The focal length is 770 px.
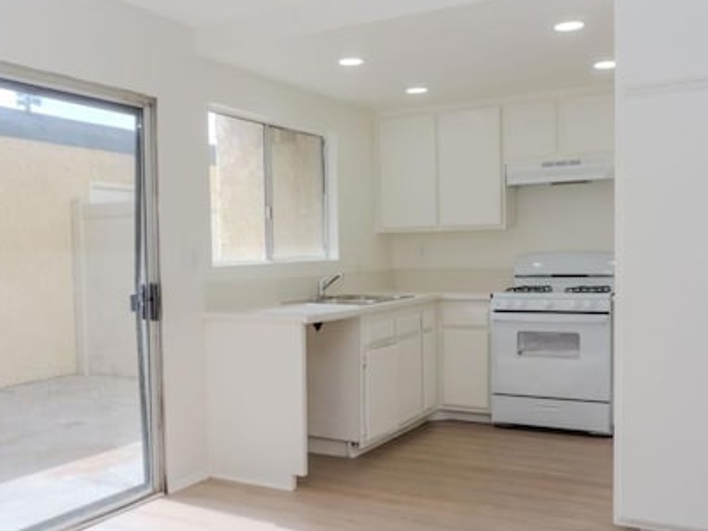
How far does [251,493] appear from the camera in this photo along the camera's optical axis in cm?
390

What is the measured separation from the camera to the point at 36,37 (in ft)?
10.5

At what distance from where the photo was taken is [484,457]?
460 centimetres

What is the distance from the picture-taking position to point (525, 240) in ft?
19.4

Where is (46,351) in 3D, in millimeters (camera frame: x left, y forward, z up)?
(1363, 3337, -383)

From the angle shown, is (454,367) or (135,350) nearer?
(135,350)

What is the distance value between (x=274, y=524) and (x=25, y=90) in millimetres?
2191

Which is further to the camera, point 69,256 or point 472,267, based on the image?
point 472,267

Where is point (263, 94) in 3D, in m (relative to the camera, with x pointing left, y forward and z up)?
(0.55, 4.72, 1.04)

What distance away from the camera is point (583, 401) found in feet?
16.7

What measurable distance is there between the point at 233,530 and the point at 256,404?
808mm

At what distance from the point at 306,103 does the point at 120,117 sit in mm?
1673

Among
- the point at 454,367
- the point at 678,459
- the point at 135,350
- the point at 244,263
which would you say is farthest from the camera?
the point at 454,367

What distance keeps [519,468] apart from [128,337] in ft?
7.48

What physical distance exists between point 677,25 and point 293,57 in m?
1.96

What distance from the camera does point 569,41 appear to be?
414 centimetres

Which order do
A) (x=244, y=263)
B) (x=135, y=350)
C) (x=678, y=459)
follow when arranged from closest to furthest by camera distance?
(x=678, y=459), (x=135, y=350), (x=244, y=263)

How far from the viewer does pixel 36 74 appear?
3.23 m

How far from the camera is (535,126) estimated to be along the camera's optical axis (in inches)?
219

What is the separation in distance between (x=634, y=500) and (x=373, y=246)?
10.7 ft

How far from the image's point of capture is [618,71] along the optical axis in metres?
3.18

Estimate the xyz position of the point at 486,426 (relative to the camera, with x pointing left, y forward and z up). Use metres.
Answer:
(-0.92, 5.45, -1.13)

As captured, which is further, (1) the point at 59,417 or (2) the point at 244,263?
(2) the point at 244,263
